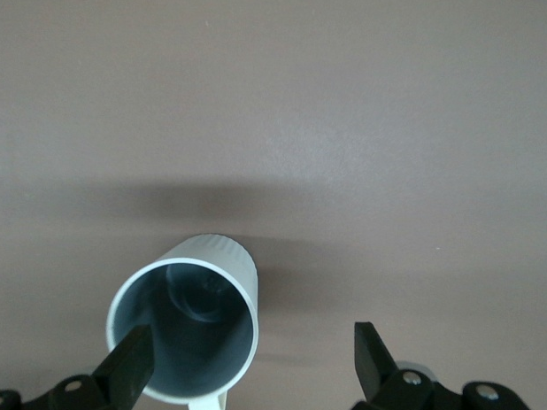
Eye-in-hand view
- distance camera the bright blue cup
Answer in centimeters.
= no bright blue cup in this image
- What is the distance between the camera and the point at (344, 375), in centimeters?
= 28.7
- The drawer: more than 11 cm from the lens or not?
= not in this picture
- Locate the cup with one point.
= (191, 333)
